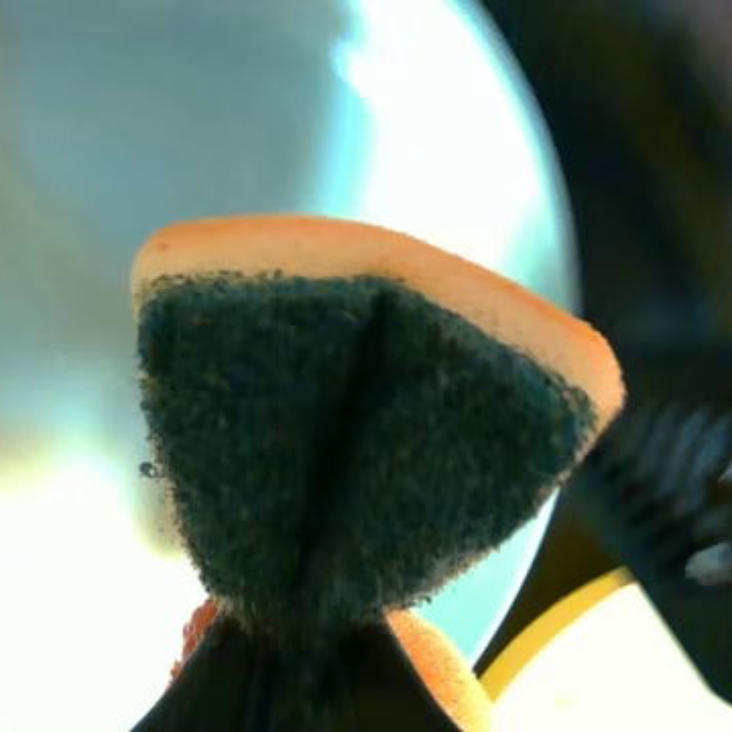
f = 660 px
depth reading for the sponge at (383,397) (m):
0.068
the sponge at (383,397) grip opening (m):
0.049
